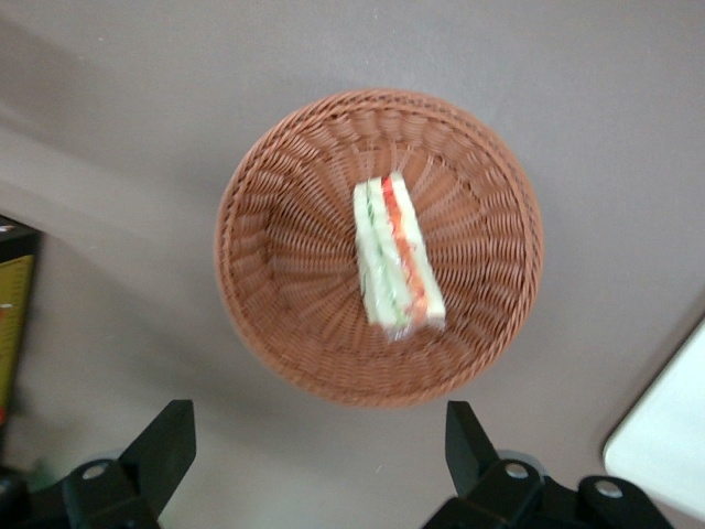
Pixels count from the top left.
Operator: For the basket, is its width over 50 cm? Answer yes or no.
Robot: No.
